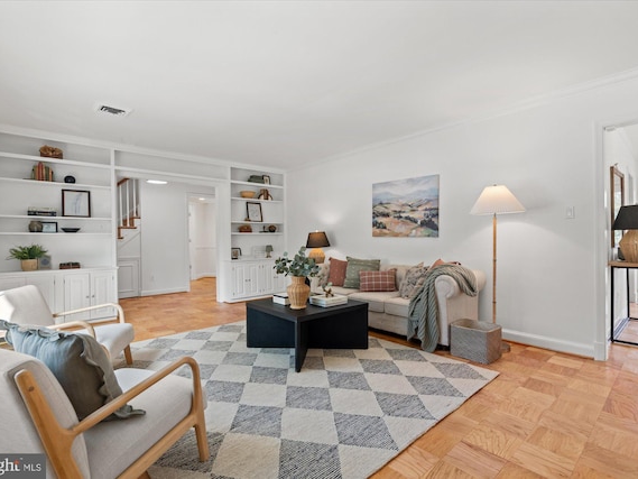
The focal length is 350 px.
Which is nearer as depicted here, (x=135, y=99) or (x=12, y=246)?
(x=135, y=99)

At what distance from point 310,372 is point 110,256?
3761mm

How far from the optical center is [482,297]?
390 centimetres

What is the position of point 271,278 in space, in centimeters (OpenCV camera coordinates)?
(-90, 76, 676)

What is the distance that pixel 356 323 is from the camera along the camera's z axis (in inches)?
137

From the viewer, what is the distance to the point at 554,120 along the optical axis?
11.0 feet

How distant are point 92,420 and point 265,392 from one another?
1518 millimetres

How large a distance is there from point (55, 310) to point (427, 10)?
521 centimetres

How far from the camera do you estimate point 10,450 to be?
3.69 feet

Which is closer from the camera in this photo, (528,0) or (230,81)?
(528,0)

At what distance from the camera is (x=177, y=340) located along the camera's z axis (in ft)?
12.6

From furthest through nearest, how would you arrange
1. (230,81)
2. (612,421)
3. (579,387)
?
(230,81)
(579,387)
(612,421)

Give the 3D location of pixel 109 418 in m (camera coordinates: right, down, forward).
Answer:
(-0.84, 0.72, 1.42)

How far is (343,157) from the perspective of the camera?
5656 millimetres

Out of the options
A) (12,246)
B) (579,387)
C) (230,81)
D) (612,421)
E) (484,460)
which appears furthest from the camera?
(12,246)

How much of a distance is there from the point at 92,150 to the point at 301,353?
4272 mm

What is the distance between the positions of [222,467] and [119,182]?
6.59 meters

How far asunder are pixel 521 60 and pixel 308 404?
302cm

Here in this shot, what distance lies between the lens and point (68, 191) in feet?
15.9

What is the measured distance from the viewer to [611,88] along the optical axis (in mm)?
2991

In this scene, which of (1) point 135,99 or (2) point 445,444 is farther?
(1) point 135,99

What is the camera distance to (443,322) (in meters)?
3.36

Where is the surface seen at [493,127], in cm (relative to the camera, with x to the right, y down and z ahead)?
(194, -124, 380)
